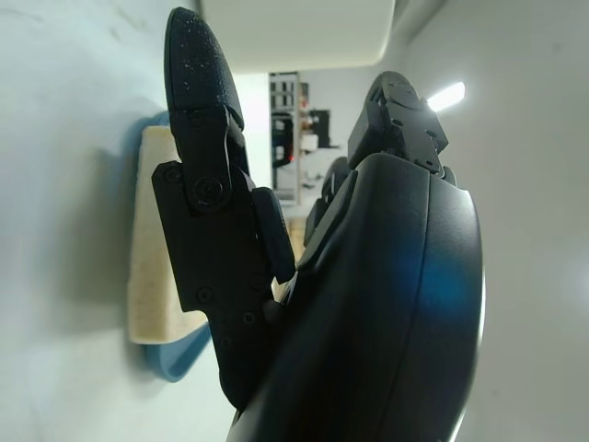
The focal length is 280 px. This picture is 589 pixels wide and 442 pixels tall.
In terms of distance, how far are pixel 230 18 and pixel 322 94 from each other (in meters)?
4.836

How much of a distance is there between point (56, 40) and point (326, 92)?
502.4 cm

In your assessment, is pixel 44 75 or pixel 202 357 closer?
pixel 44 75

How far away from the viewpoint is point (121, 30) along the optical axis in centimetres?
13.7

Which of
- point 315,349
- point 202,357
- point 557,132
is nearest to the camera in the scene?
point 315,349

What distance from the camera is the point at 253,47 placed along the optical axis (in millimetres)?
242

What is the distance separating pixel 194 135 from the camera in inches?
3.05

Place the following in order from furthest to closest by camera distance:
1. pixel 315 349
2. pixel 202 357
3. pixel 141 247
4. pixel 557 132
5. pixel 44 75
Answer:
pixel 557 132, pixel 202 357, pixel 141 247, pixel 44 75, pixel 315 349

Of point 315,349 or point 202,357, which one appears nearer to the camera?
point 315,349

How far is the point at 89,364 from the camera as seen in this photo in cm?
11.8

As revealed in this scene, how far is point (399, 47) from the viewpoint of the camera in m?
4.694

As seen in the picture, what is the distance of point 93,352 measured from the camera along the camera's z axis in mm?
120

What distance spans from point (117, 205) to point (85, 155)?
2.9 centimetres

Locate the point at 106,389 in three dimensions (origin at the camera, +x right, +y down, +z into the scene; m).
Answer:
(-0.084, 0.081, 0.128)

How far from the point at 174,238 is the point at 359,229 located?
49mm

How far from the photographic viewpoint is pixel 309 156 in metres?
4.429

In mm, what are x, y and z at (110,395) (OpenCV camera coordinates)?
(-83, 86, 131)

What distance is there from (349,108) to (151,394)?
16.561 feet

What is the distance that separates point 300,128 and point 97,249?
440.2cm

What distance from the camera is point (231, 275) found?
7.5 centimetres

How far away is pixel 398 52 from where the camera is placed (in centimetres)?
470.2

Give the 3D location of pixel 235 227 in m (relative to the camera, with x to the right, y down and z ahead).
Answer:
(-0.014, 0.003, 0.077)

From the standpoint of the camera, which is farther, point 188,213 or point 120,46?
point 120,46
